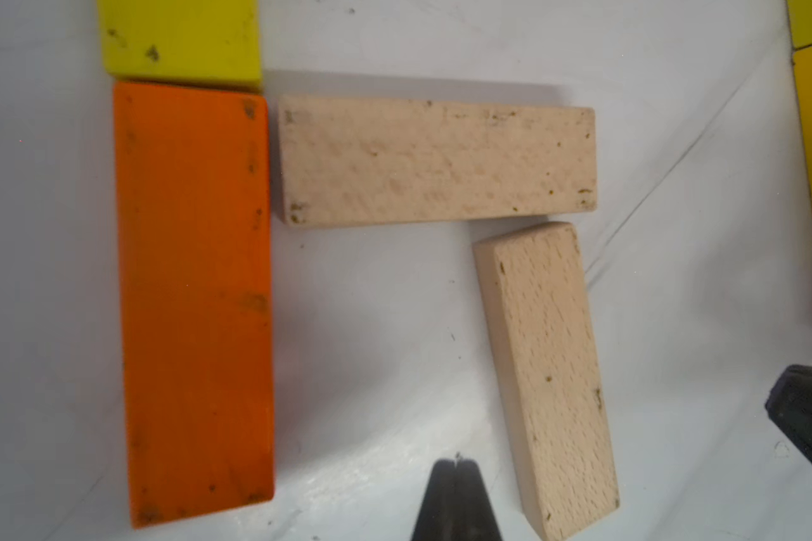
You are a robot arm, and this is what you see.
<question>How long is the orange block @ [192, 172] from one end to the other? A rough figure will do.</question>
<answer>It comes to about 3 in.</answer>
